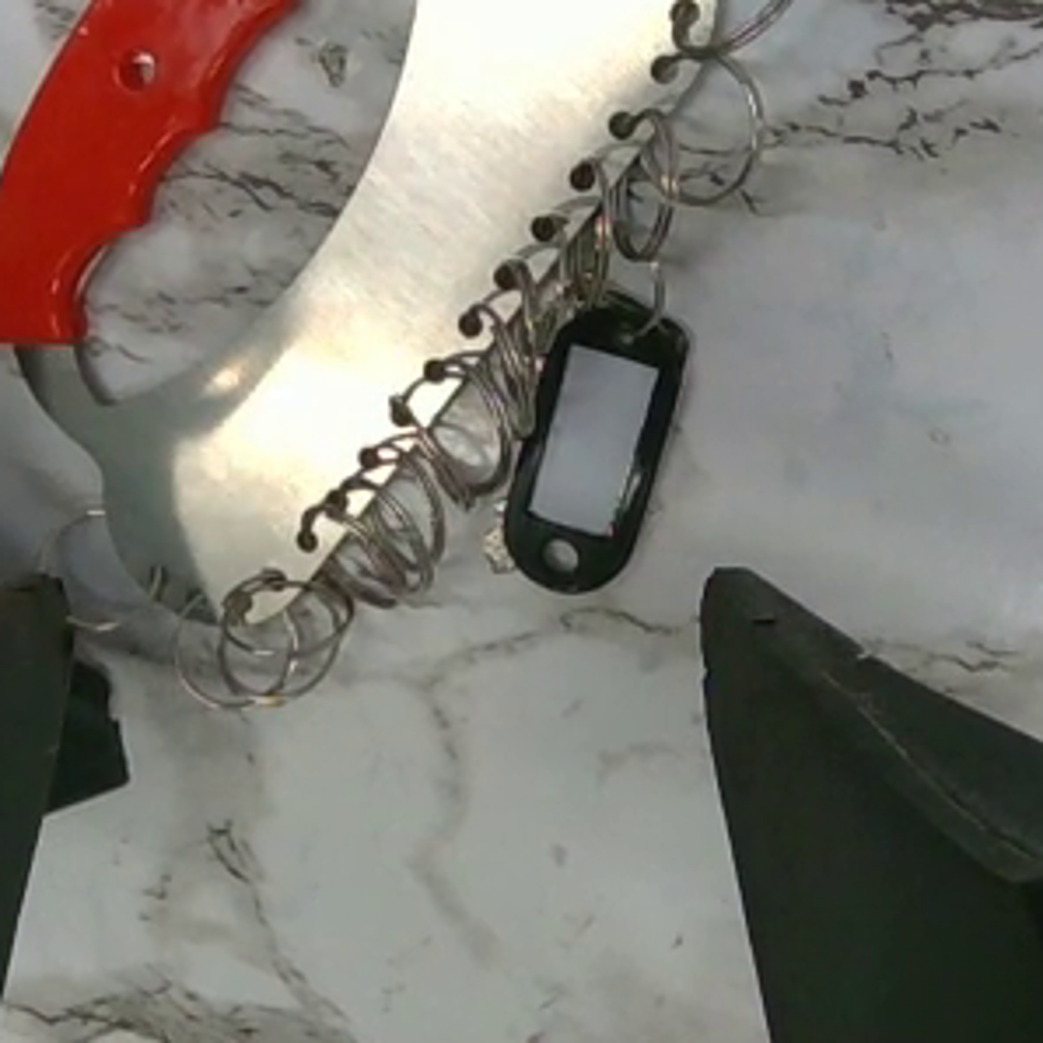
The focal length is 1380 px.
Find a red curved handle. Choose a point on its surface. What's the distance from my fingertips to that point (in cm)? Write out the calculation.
Where the fingertips would meet: pixel (376, 602), depth ≈ 14.9 cm
Red curved handle: pixel (138, 78), depth ≈ 23.3 cm
Forward = object depth - fingertip depth = 23.3 - 14.9 = 8.4 cm
Right of the fingertips ≈ -4.4 cm
Down from the fingertips ≈ -7.8 cm
Total distance = √(forward² + right² + down²) = √(8.4² + (-4.4)² + (-7.8)²) = 12.3 cm
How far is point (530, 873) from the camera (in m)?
0.247
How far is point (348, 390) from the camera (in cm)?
23.8
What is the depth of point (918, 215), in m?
0.200
